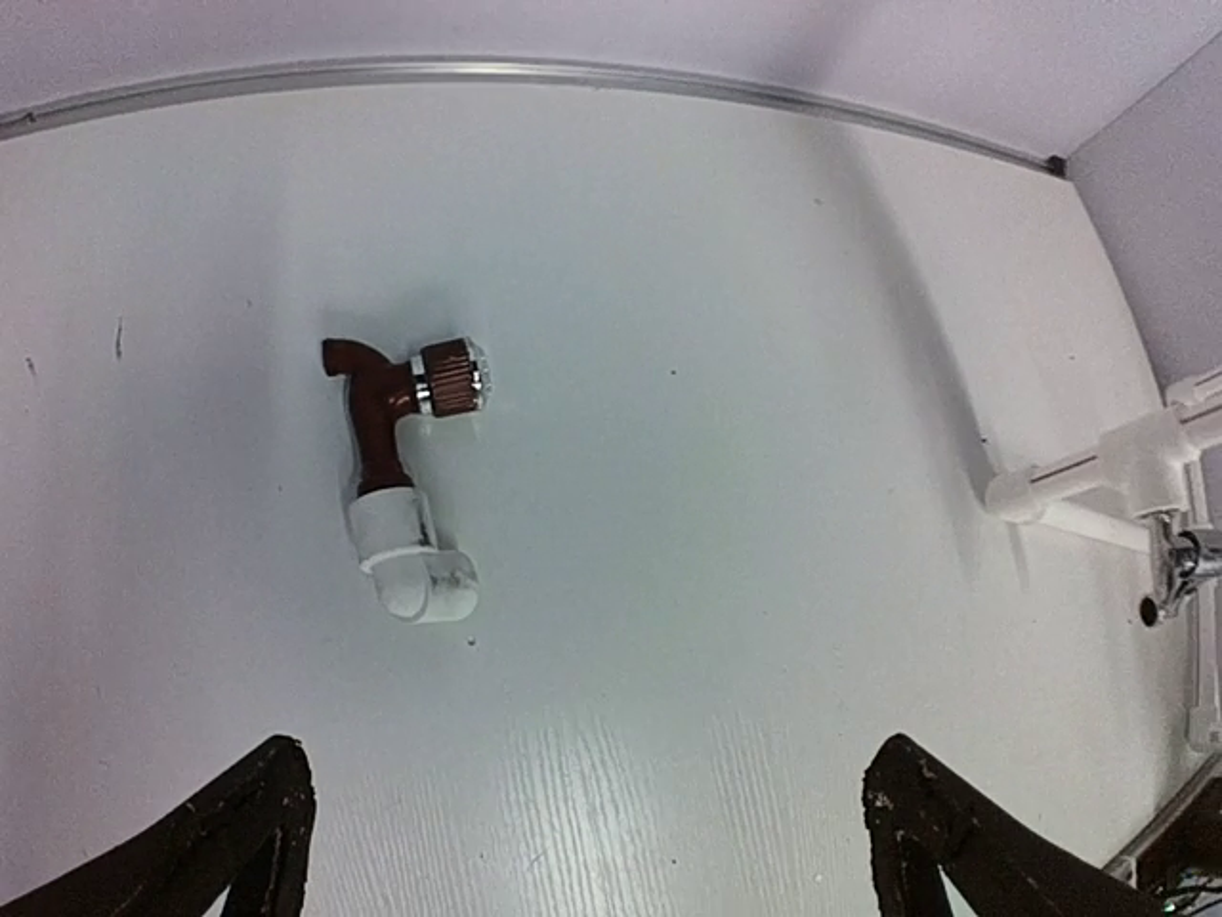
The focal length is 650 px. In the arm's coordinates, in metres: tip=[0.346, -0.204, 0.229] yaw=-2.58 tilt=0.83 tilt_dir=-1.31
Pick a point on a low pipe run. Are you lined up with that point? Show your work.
Low pipe run: pixel (422, 581)
Spot straight below the gripper: (459, 699)
Offset right in the picture ≈ -0.021 m
Offset up in the picture ≈ 0.052 m
Picture right, in the arm's axes = (cos(yaw), sin(yaw)) = (cos(-2.58), sin(-2.58)) = (-0.846, -0.533)
Picture up, in the arm's axes = (-sin(yaw), cos(yaw)) = (0.533, -0.846)
Move = offset right * picture right + offset up * picture up = -0.021 * (-0.846, -0.533) + 0.052 * (0.533, -0.846) = (0.045, -0.033) m
Target = tip + move = (0.346, -0.204) + (0.045, -0.033) = (0.391, -0.237) m
Distance to move = sqrt(0.045^2 + (-0.033)^2) = 0.056 m
Lined up (within 0.02 m)? 0.056 >= 0.02, so no
